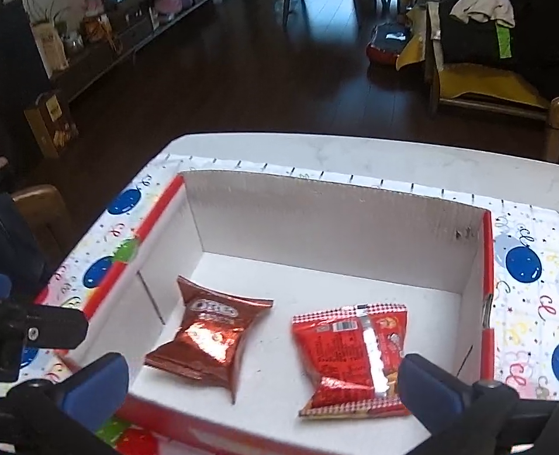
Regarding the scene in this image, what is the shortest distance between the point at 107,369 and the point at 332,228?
30.4cm

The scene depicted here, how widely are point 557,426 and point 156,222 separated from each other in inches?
13.51

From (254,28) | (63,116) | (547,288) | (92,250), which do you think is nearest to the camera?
(547,288)

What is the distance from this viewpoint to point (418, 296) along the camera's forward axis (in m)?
0.398

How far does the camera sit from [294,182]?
37.6cm

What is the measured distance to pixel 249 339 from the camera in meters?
0.384

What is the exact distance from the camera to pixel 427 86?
7.402 ft

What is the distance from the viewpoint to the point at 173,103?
2426 mm

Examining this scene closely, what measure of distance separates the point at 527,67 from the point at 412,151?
1.463 metres

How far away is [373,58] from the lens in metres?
2.504

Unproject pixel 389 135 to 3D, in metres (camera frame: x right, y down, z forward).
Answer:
(0.498, -0.421, 1.917)

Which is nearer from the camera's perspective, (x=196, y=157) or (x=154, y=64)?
(x=196, y=157)

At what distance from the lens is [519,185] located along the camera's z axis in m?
0.504

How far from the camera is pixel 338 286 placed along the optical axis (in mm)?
417

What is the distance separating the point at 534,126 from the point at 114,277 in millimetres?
2129

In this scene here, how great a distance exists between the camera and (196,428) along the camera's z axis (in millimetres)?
248

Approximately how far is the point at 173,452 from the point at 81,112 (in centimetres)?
269.0

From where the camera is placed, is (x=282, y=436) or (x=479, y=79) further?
(x=479, y=79)

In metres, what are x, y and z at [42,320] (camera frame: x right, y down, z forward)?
(-0.092, 0.035, 0.149)

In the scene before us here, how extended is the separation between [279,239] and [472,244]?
18.1 cm

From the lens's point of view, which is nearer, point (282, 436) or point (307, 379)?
point (282, 436)

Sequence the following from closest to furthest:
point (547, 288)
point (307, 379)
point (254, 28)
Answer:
1. point (307, 379)
2. point (547, 288)
3. point (254, 28)

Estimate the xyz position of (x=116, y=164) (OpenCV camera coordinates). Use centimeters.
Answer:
(-79.3, -31.6, 201.1)
